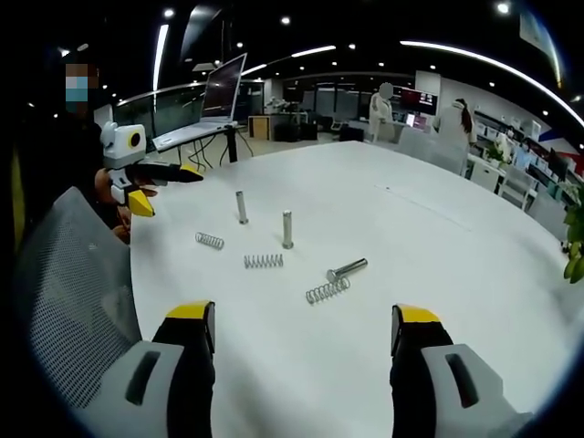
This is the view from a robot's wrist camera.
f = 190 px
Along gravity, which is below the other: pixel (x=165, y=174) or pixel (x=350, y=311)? Pixel (x=350, y=311)
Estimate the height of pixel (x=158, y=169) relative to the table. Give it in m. 0.117 metres
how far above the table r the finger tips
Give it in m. 0.070 metres
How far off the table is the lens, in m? 0.192 metres
